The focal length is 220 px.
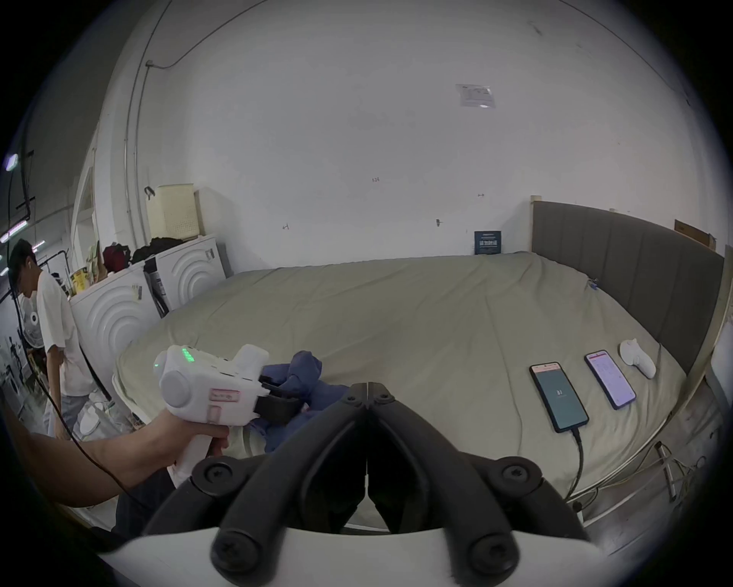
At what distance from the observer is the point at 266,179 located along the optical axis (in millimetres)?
1236

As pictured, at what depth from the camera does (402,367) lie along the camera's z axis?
0.43m

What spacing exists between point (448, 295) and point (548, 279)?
0.42m

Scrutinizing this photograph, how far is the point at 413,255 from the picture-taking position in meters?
1.27

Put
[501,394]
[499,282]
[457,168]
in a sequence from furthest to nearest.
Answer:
[457,168], [499,282], [501,394]

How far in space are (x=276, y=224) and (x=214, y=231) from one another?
0.67m

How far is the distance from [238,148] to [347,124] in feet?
2.75

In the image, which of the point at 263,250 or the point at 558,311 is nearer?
the point at 558,311

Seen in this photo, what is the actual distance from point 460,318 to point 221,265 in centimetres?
165.7

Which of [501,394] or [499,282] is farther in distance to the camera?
[499,282]

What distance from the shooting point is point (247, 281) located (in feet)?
3.89

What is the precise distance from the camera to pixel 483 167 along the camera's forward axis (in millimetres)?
980

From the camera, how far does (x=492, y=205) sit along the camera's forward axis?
105.9 centimetres

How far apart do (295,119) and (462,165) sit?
1058 mm

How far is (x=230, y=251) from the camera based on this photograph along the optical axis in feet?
5.00

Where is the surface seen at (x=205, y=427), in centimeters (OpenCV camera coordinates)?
(-17.8, 14.7, 16.4)

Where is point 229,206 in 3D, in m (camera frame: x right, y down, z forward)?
(-1.056, -0.671, 1.364)

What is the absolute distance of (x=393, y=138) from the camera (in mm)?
1014

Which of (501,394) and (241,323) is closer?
(501,394)

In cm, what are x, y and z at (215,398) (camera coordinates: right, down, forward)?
(-15.8, 10.9, 17.4)

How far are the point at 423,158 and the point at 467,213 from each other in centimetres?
40.5

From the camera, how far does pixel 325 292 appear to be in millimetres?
850

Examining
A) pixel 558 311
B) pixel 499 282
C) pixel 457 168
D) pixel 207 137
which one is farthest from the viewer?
pixel 207 137
